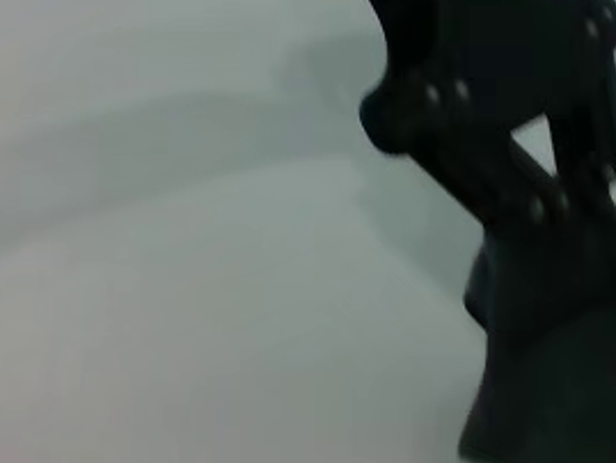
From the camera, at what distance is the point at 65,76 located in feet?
1.957

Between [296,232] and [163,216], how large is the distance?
1.96 inches

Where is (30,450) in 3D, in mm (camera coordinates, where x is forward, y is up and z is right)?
(436, -66, -82)

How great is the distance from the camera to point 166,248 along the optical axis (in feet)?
1.666

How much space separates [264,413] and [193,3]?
0.851 ft

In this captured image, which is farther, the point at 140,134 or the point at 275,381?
the point at 140,134

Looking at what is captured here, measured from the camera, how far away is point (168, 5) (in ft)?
2.105

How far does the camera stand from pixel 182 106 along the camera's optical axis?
57.8 cm

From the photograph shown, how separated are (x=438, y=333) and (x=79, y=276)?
12.8cm

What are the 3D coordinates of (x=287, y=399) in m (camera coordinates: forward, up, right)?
(0.448, -0.054, -0.006)

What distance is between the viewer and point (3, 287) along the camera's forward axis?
494 millimetres

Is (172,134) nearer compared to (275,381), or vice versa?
(275,381)

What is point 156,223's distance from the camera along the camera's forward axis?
52.0 cm

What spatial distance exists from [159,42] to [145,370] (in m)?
0.202

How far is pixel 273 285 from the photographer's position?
0.491 metres

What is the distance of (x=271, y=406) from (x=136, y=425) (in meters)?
0.041

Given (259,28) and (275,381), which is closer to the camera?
(275,381)

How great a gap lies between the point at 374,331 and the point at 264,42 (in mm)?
190

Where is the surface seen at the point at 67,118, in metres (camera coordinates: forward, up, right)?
(0.572, 0.046, -0.095)

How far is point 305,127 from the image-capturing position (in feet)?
1.853

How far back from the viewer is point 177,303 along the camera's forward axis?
485 millimetres
